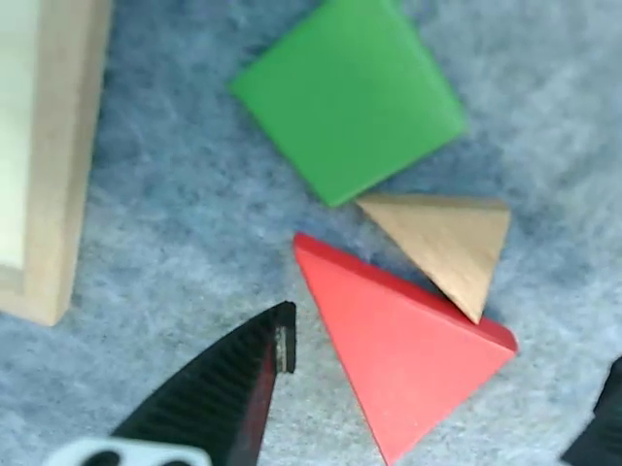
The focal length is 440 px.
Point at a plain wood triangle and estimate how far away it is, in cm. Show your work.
Position in the image: (442, 238)
Opposite edges: (415, 263), (481, 198)
Size in the image = sqrt((481 - 415)^2 + (263 - 198)^2) = 93 px
Physical size: about 2.2 cm
Depth = focal length * physical size / size in the image = 440 * 2.2 / 93 = 10.4 cm
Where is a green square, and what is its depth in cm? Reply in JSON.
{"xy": [350, 96], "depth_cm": 8.7}
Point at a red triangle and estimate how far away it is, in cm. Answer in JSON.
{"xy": [409, 355], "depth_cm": 12.2}
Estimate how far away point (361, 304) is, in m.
0.114
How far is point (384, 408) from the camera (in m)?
0.135
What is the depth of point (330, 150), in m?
0.093
